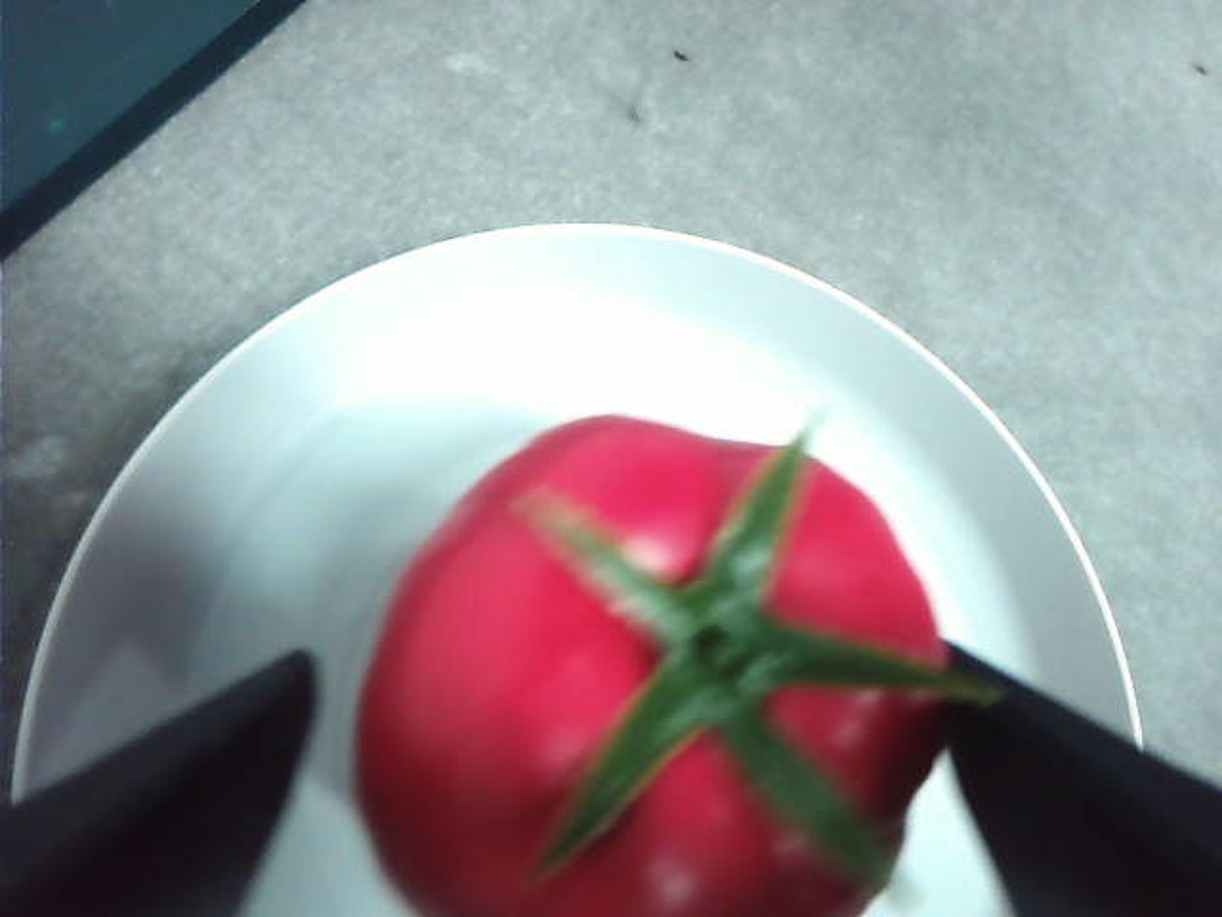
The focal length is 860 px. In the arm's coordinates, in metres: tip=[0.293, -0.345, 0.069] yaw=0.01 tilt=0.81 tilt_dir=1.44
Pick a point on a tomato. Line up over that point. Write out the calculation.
Tomato: at (650, 669)
Spot straight below the gripper: (632, 668)
Offset right in the image ≈ -0.002 m
Offset up in the image ≈ -0.007 m
Image right, in the arm's axes = (cos(yaw), sin(yaw)) = (cos(0.01), sin(0.01)) = (1.000, 0.010)
Image up, in the arm's axes = (-sin(yaw), cos(yaw)) = (-0.010, 1.000)
Move = offset right × image right + offset up × image up = -0.002 × (1.000, 0.010) + (-0.007) × (-0.010, 1.000) = (-0.002, -0.007) m
New position = tip + move = (0.293, -0.345) + (-0.002, -0.007) = (0.291, -0.352) m
Length of the move = √((-0.002)² + (-0.007)²) = 0.007 m
Lined up to begin with (within 0.02 m)? 0.007 < 0.02, so yes
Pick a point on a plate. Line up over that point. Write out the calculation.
Plate: at (480, 325)
Spot straight below the gripper: (632, 668)
Offset right in the image ≈ -0.026 m
Offset up in the image ≈ 0.074 m
Image right, in the arm's axes = (cos(yaw), sin(yaw)) = (cos(0.01), sin(0.01)) = (1.000, 0.010)
Image up, in the arm's axes = (-sin(yaw), cos(yaw)) = (-0.010, 1.000)
Move = offset right × image right + offset up × image up = -0.026 × (1.000, 0.010) + 0.074 × (-0.010, 1.000) = (-0.027, 0.074) m
New position = tip + move = (0.293, -0.345) + (-0.027, 0.074) = (0.266, -0.271) m
Length of the move = √((-0.027)² + 0.074²) = 0.079 m
Lined up to begin with (within 0.02 m)? 0.079 ≥ 0.02, so no
